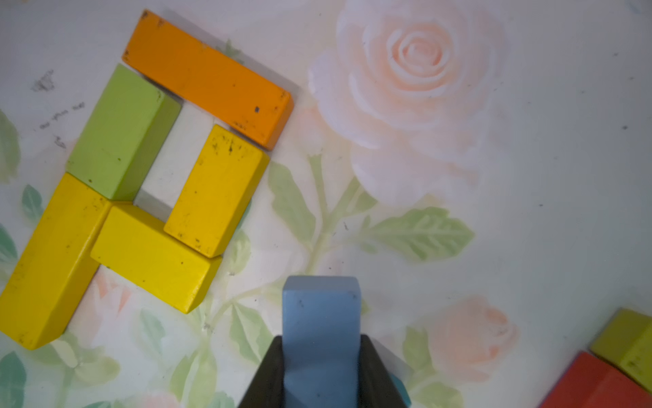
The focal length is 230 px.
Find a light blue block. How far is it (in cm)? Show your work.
Pixel: (318, 296)
Edge pixels: (282, 342), (360, 342)
Span in pixels = 360 - 282 = 78 px
True span ≈ 2.6 cm
Distance = focal length · true span / span in pixels = 230 · 2.6 / 78 = 7.7 cm
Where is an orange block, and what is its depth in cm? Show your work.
Pixel: (170, 57)
Edge pixels: (194, 103), (223, 54)
Span in pixels = √((223 - 194)² + (103 - 54)²) = 57 px
True span ≈ 2.7 cm
Distance = focal length · true span / span in pixels = 230 · 2.7 / 57 = 10.9 cm
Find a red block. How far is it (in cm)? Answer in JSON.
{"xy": [580, 388], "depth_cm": 12.0}
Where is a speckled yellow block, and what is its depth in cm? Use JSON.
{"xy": [55, 269], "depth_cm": 12.1}
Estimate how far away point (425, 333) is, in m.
0.13
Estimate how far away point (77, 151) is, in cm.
12.0
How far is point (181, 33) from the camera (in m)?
0.12
